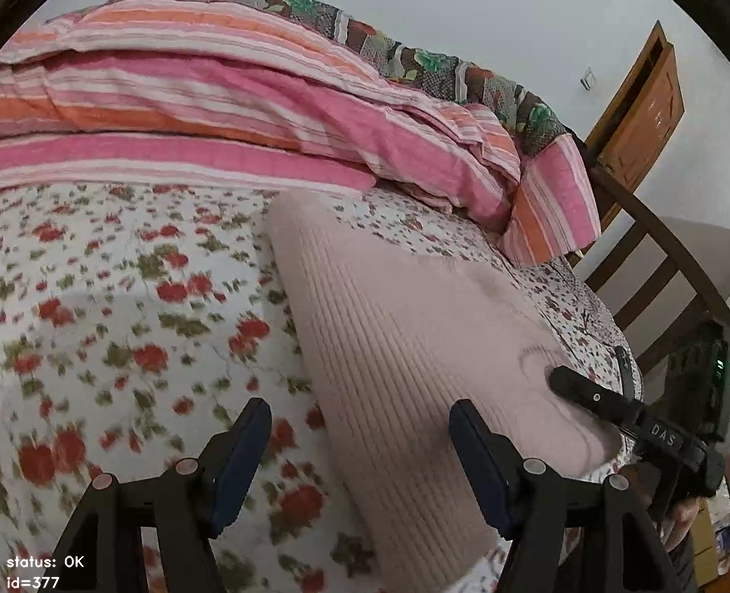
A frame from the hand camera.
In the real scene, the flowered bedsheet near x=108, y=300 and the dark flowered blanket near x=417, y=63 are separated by sixty-four centimetres, point to point.
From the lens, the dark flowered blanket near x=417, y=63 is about fifty centimetres away.
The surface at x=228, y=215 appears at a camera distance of twenty-nine centimetres.
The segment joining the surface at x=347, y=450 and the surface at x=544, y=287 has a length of fifty-six centimetres.
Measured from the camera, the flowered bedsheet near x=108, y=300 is sixteen centimetres away.
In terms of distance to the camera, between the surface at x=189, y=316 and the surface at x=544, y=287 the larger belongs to the surface at x=544, y=287.
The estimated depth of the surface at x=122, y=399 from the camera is twelve centimetres.
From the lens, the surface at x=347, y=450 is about fourteen centimetres away.
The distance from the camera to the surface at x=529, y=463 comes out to seven centimetres.
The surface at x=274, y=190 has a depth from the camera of thirty-six centimetres.
